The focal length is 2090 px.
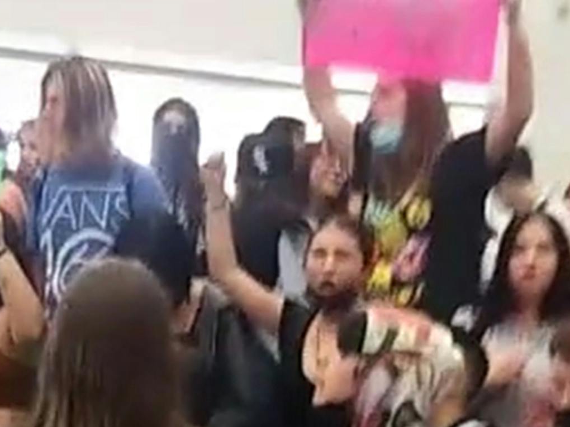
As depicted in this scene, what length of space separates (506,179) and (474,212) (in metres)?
0.30

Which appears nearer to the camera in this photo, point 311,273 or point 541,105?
point 311,273

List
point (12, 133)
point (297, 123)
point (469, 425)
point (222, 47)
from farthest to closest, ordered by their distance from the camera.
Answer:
point (222, 47)
point (12, 133)
point (297, 123)
point (469, 425)

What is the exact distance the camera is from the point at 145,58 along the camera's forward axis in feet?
25.1

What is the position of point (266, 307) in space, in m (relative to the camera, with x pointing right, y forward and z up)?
(-0.04, 4.45, -0.20)

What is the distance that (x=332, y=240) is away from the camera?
13.8 ft

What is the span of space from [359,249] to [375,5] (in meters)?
0.52

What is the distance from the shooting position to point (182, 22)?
25.2 ft

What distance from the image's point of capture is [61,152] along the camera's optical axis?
14.7ft

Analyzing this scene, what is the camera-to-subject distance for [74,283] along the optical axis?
2908mm

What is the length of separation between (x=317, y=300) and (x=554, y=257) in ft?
1.60

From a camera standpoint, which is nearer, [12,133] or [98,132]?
[98,132]

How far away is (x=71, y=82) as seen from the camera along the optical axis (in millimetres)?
4466

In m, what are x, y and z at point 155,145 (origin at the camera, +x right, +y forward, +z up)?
(-0.32, 5.13, 0.17)

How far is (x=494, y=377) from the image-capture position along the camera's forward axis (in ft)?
13.3

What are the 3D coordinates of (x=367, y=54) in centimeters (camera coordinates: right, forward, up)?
(17, 434, 33)

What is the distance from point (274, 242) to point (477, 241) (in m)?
0.58

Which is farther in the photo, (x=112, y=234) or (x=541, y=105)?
(x=541, y=105)

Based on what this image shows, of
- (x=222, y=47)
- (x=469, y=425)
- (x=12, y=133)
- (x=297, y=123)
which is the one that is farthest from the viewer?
(x=222, y=47)

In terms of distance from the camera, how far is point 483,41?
4.22 metres

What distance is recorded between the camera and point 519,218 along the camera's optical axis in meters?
4.21

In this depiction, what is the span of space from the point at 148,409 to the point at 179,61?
497cm

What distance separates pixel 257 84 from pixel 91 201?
10.8 ft
